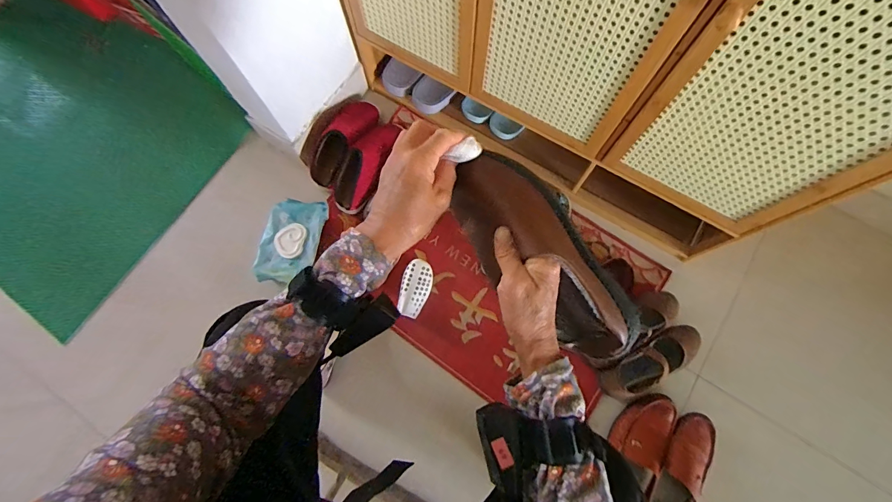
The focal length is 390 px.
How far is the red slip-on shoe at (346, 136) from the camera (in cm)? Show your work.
Edges: (370, 103), (313, 180)
Actual size across the line of sight: about 23.0 cm
Size in the image = sqrt((370 - 313)^2 + (180 - 103)^2) = 96 px
Distance from the camera = focal length * actual size / size in the image = 390 * 23.0 / 96 = 93.4 cm
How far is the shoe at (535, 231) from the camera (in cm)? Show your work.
Edges: (467, 162), (613, 360)
Actual size across the line of sight: about 23.9 cm
Size in the image = sqrt((613 - 467)^2 + (360 - 162)^2) = 246 px
Distance from the camera = focal length * actual size / size in the image = 390 * 23.9 / 246 = 37.9 cm
